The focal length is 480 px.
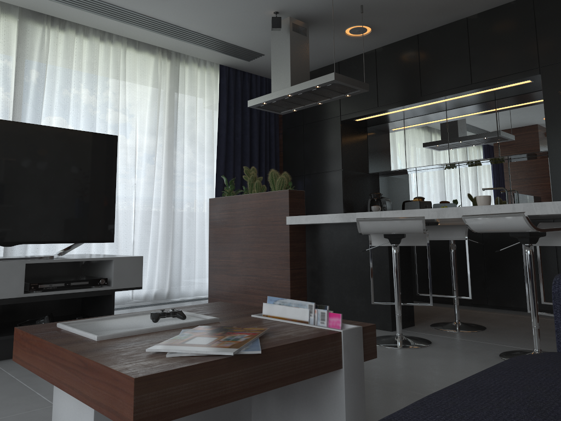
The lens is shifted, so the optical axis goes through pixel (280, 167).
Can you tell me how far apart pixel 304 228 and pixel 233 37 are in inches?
83.6

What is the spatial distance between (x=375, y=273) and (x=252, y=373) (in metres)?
2.21

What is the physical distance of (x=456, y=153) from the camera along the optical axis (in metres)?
4.82

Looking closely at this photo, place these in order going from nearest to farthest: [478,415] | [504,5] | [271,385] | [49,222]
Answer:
1. [478,415]
2. [271,385]
3. [49,222]
4. [504,5]

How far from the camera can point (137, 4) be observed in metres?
4.05

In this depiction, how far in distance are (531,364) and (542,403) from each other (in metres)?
0.30

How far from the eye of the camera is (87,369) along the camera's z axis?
1.10 meters

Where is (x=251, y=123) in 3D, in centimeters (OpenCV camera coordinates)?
(-34, -53, 578)

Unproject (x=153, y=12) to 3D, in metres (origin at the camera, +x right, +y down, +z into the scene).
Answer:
(-1.10, -1.34, 4.20)

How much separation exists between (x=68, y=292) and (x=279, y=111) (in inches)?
102

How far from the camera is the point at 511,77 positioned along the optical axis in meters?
4.02

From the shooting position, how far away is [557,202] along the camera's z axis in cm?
228

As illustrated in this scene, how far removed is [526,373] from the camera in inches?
40.9

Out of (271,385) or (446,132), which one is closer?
(271,385)

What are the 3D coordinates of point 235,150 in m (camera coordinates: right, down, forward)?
(-0.51, -0.19, 5.55)

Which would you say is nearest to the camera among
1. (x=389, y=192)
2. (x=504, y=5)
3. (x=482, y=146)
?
(x=504, y=5)

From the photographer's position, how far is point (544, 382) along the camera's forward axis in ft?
3.16

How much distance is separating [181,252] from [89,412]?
3688 millimetres

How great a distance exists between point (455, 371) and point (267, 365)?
1370mm

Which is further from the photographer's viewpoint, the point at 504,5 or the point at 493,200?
the point at 493,200

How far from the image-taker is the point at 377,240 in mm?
3096

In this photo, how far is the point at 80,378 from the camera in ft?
3.70

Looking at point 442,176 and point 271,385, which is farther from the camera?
point 442,176
